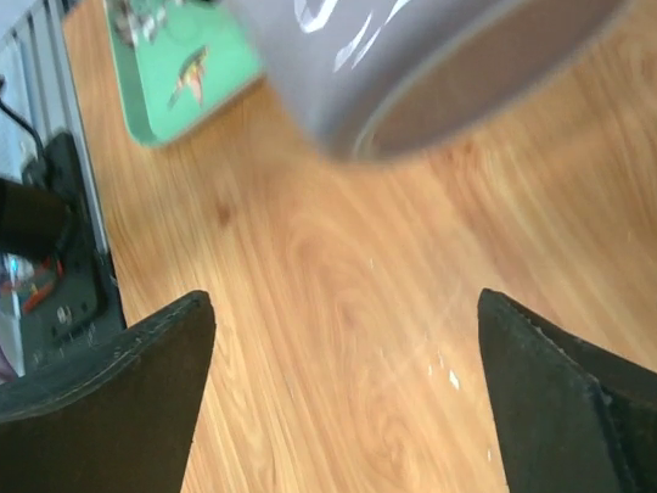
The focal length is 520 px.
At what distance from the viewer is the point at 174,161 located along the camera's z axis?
41.7 cm

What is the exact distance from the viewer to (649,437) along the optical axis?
0.062 m

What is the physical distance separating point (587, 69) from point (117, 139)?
37.8 cm

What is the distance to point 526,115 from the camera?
0.899 feet

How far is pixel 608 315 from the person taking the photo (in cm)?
23.3

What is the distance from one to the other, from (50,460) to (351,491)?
0.779ft

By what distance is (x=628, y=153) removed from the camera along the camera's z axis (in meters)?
0.243

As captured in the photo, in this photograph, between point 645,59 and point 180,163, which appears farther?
point 180,163

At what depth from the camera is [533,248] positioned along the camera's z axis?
0.257m

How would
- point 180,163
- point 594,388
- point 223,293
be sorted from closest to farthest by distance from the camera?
point 594,388 < point 223,293 < point 180,163

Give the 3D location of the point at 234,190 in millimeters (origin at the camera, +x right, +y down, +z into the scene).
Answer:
(-67, -40, 375)

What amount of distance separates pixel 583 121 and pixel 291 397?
0.221 metres

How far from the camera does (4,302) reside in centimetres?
48.7

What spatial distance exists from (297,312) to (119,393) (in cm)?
23.4

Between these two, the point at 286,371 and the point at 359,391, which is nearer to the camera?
the point at 359,391

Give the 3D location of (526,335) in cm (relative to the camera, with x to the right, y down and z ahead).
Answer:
(4.1, 1.8, 10.7)

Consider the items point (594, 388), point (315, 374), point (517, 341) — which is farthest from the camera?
point (315, 374)

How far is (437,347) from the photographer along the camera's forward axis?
272mm

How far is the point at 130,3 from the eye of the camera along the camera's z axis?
0.496 meters

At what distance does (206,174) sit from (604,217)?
0.272 metres

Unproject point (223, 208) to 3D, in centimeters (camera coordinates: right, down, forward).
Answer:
(-7.5, -2.7, 37.7)

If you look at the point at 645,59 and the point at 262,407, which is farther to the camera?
the point at 262,407

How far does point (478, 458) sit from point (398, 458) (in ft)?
0.139
